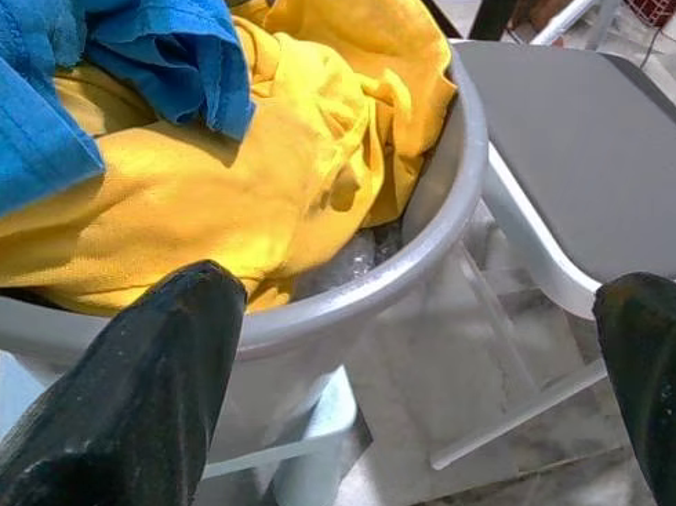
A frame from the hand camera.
How far away from the viewer does the basin at pixel (389, 276) sit? 23.7 centimetres
